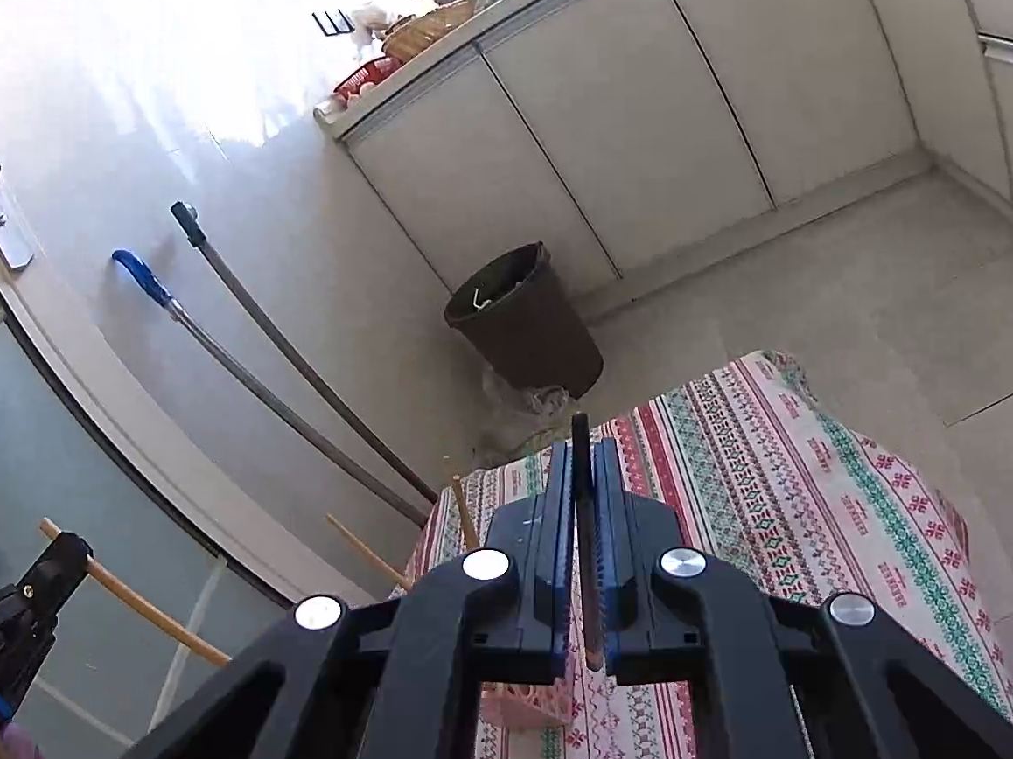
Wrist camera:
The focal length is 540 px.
How far into the scene is the basket seen at (406, 39), counting from the camera (cm)? Roughly is fine. Digits only.
=> 109
How far into the scene is the dark waste bin seen at (513, 308), counting from the camera (cm)? Roughly is fine. Digits only.
=> 104
Find the true width of the dark waste bin seen at (513, 308). Use cm. Roughly is fine. Digits only.
=> 21
